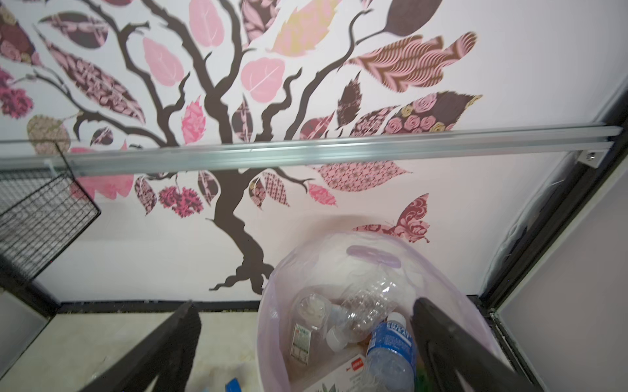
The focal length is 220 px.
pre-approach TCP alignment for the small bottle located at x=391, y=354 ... 0.118 m right / 0.244 m down
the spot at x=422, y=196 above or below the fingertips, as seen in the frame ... above
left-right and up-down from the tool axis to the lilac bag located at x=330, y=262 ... 0.040 m right / 0.195 m down
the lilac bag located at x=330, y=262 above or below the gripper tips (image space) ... above
